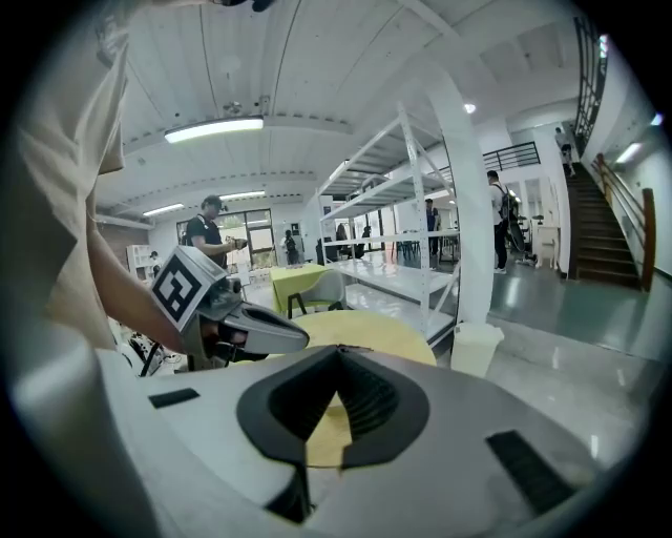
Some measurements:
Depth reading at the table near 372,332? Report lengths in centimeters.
53.3
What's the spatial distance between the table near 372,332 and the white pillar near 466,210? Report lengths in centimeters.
117.6
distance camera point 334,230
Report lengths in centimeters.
617.1
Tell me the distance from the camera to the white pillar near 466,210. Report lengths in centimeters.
98.0
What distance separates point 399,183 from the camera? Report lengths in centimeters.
106.6
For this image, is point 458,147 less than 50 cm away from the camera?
Nope
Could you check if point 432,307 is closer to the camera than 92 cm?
Nope
